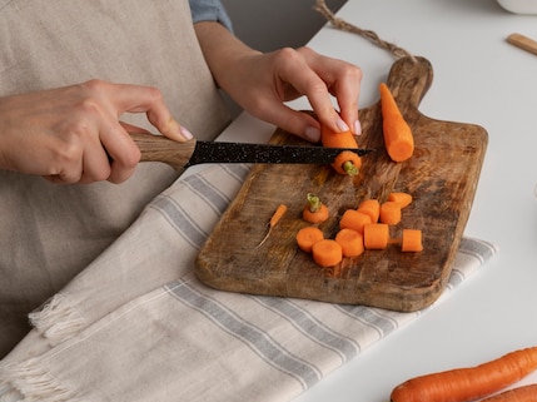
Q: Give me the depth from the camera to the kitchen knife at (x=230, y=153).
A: 44.6 inches.
